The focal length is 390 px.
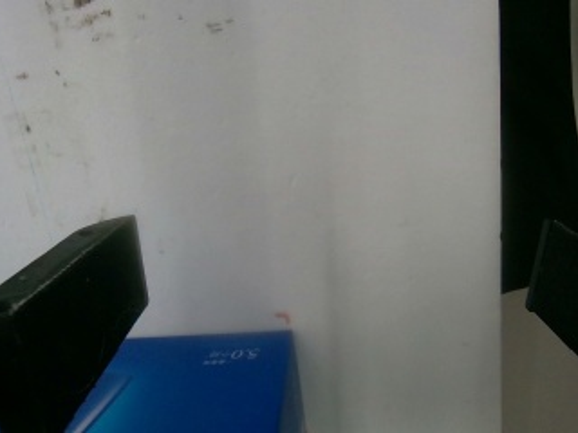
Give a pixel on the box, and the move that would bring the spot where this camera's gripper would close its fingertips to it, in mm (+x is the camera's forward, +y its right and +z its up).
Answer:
(201, 386), offset (106, -61, -88)

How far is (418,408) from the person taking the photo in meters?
0.28

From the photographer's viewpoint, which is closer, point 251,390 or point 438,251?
point 251,390

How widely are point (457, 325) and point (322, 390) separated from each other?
0.11 m

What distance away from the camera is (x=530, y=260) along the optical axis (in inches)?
13.40

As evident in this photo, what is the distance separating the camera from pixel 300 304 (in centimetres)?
26.7

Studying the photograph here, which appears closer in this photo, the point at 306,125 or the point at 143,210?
the point at 306,125

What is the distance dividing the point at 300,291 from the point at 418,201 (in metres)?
0.10

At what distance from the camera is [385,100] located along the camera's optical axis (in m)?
0.23

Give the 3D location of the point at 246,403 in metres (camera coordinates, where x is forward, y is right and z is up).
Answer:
(0.203, -0.022, -0.097)

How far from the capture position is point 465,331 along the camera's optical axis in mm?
263

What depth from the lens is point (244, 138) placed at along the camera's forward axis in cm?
24.5

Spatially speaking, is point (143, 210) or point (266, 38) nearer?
point (266, 38)

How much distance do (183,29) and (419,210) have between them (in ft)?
0.59

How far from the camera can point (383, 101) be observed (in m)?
0.23

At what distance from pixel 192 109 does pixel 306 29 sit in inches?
3.28

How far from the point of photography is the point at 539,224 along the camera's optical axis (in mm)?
329

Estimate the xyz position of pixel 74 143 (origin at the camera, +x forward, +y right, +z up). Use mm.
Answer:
(254, -138, 47)
